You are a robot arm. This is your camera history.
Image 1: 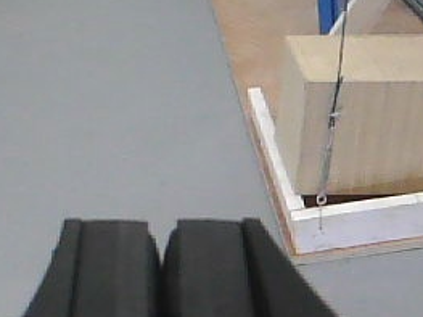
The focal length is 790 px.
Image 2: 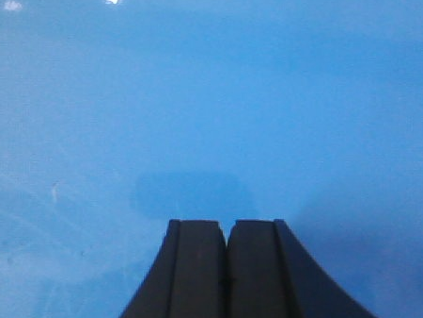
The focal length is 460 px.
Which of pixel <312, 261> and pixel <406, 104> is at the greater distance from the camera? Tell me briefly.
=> Probably pixel <406, 104>.
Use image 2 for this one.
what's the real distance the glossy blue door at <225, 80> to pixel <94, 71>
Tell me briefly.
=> About 0.053 meters.
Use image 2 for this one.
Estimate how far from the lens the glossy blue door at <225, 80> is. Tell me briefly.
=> Around 0.182 meters.
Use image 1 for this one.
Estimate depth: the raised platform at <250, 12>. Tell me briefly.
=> Around 2.561 meters.
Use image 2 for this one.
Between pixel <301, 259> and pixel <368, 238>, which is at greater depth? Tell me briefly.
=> It would be pixel <368, 238>.
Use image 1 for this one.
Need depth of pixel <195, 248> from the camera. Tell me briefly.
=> Pixel <195, 248> sits about 0.115 meters away.
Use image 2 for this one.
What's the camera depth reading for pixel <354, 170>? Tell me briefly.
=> That's 0.167 meters.
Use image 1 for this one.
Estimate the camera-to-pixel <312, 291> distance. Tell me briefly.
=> Looks like 0.115 meters.
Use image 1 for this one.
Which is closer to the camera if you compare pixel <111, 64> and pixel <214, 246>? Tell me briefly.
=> The nearer one is pixel <214, 246>.
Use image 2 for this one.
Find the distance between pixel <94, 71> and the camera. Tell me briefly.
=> About 0.186 meters from the camera.
